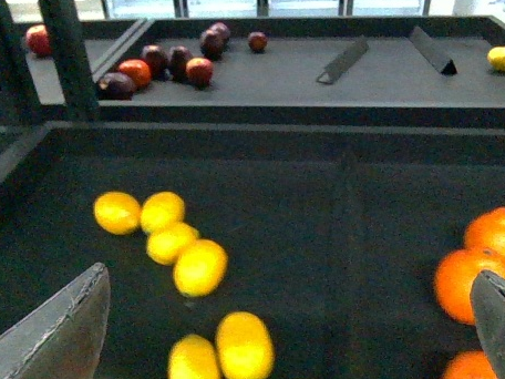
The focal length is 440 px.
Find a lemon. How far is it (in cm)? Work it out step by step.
Location: (245, 345)
Endpoints: (218, 357), (271, 343)
Span in pixels = sqrt((271 - 218)^2 + (357 - 343)^2) = 55 px
True span ≈ 6.3 cm
Depth = focal length * true span / span in pixels = 440 * 6.3 / 55 = 50.4 cm
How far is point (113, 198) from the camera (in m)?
0.718
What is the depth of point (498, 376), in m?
0.091
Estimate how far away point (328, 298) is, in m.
0.604
